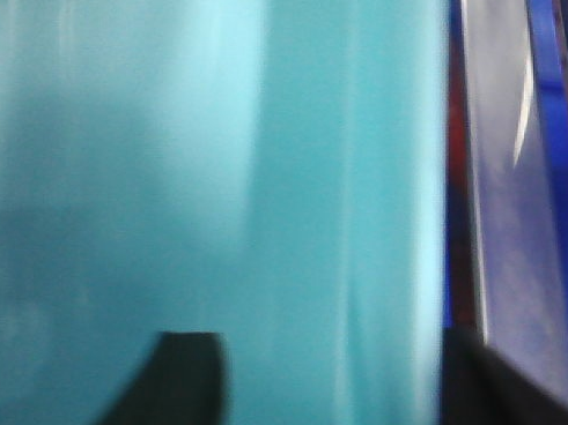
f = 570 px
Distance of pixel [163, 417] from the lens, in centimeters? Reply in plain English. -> Relative to the camera, pixel [163, 417] sits at a depth of 8.5 centimeters.
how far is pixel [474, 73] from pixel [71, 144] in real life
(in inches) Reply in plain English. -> Taking depth into account, pixel [71, 144] and pixel [474, 73] are 7.8 inches apart.
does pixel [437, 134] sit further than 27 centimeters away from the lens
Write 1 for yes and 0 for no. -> 0
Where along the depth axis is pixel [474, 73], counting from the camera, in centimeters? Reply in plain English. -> The z-distance from the camera to pixel [474, 73] is 29.2 centimeters.
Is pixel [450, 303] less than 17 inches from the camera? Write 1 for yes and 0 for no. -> 1
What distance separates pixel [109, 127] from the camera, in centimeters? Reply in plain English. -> Relative to the camera, pixel [109, 127] sits at a depth of 22.0 centimeters.
